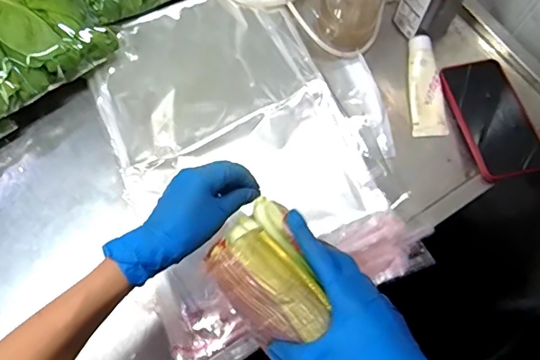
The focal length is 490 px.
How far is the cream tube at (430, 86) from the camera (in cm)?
63.3
